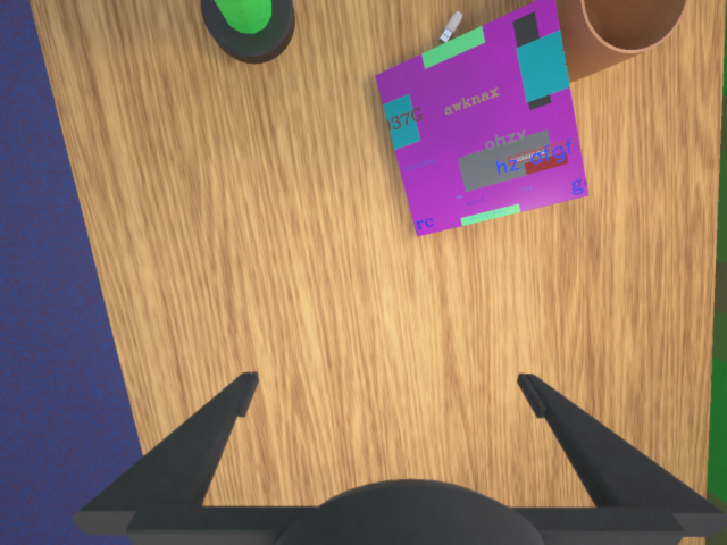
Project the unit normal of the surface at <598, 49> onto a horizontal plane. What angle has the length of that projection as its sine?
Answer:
87 deg
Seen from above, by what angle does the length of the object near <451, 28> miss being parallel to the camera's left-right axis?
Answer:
58 deg
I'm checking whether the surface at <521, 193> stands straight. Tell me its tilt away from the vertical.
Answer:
64 deg
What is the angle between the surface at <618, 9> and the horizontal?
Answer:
84 deg
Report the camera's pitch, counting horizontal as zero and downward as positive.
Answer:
80 deg
